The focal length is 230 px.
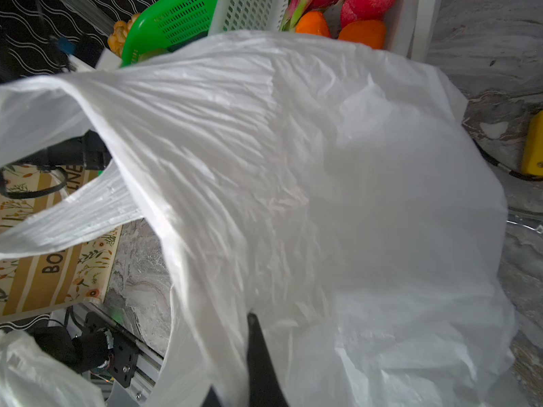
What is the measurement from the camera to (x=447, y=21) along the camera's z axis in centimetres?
30.4

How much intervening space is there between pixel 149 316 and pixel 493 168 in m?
0.56

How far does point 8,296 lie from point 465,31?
2.519ft

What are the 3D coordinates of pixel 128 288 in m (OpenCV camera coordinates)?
(-0.318, 0.177, 0.471)

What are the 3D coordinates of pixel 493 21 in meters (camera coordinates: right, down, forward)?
(0.248, -0.194, 0.286)

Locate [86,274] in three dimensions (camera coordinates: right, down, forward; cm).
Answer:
(-41.3, 15.0, 46.4)

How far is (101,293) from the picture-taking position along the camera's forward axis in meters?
0.50

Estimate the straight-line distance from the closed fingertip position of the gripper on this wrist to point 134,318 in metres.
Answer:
0.48

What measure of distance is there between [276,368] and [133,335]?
439 millimetres

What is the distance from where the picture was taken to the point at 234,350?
7.3cm

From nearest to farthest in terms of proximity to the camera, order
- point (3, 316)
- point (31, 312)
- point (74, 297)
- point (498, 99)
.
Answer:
1. point (498, 99)
2. point (3, 316)
3. point (31, 312)
4. point (74, 297)

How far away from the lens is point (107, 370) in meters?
0.44

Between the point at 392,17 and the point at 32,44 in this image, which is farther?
the point at 32,44

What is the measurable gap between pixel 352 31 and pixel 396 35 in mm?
76

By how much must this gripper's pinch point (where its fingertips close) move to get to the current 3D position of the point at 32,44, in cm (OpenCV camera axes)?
(-59.1, -42.4, 39.8)

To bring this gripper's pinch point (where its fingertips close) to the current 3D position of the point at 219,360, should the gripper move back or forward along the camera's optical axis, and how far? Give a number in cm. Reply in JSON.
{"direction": "back", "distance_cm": 2.5}

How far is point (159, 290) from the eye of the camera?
17.06 inches

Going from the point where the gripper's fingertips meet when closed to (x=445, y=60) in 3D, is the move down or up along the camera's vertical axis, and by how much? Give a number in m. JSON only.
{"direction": "up", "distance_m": 0.210}

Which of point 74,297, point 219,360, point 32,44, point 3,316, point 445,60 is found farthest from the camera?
point 32,44

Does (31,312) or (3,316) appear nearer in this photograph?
(3,316)

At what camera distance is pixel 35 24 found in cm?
49.4

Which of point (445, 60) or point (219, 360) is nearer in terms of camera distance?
point (219, 360)

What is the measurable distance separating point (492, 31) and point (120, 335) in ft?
2.39

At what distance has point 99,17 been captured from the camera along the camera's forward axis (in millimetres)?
602

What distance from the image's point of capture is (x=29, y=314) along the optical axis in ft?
1.24

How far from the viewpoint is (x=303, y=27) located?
1.015ft

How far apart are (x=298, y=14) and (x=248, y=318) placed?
36.6 centimetres
